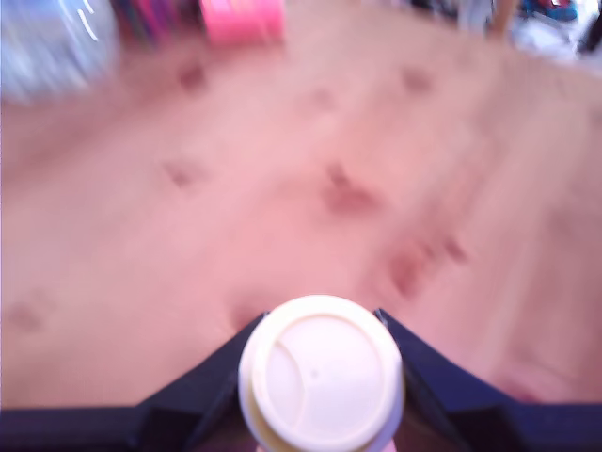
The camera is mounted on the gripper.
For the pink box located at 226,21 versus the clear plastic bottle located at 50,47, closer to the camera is the clear plastic bottle.
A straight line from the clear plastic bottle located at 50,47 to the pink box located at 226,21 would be 179 millimeters long.
